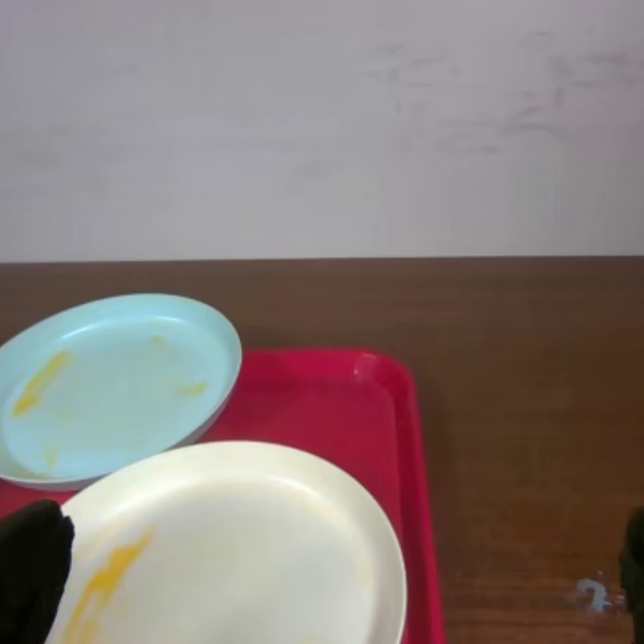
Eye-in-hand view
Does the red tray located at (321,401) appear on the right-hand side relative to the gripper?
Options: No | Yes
No
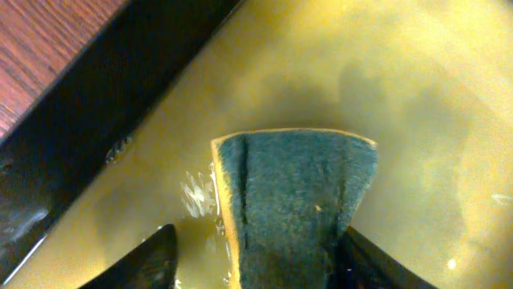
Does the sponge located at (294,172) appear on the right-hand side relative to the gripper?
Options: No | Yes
Yes
